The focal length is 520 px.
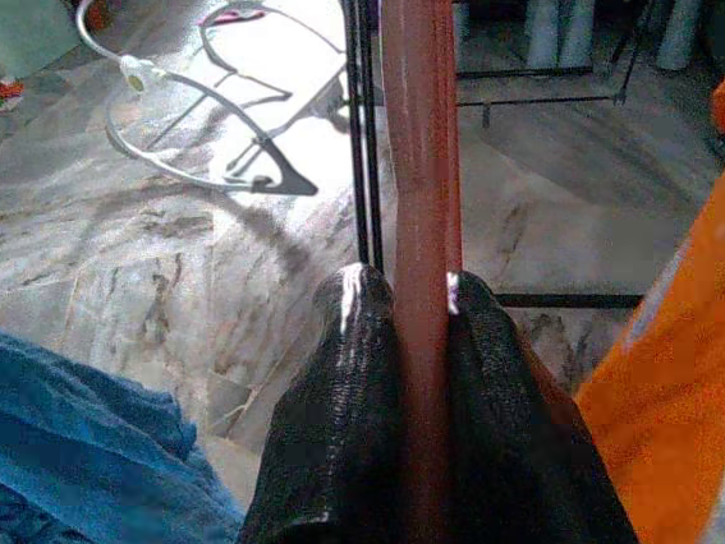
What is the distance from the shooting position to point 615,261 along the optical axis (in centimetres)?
94.5

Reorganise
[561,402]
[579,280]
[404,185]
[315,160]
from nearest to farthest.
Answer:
[561,402], [404,185], [579,280], [315,160]

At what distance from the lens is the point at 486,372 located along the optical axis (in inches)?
2.56

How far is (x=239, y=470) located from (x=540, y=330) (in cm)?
53.3

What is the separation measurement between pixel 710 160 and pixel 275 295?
37.36 inches

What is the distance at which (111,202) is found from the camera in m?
1.221

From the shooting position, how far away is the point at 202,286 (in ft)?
3.345

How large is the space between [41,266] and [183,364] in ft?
1.506

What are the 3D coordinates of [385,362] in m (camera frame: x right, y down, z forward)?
(0.003, 0.012, 0.068)

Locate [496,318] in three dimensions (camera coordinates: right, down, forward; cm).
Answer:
(2.0, 0.7, 7.6)

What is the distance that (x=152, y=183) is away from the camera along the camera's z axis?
1251 millimetres

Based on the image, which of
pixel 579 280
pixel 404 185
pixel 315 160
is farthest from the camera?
pixel 315 160

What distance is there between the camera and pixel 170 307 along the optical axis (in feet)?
3.264

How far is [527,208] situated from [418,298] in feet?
3.418

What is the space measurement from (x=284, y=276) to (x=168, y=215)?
0.354 m

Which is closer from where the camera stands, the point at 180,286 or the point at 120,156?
the point at 180,286

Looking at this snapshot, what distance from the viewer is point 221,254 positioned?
1.068 metres

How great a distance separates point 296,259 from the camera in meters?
1.037

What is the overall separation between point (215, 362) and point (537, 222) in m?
0.667

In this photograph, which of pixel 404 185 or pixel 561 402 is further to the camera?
pixel 404 185

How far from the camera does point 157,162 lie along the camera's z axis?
124.1 cm

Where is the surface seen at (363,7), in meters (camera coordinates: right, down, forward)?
(0.002, -0.354, 0.693)

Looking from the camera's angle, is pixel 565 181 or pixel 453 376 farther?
pixel 565 181
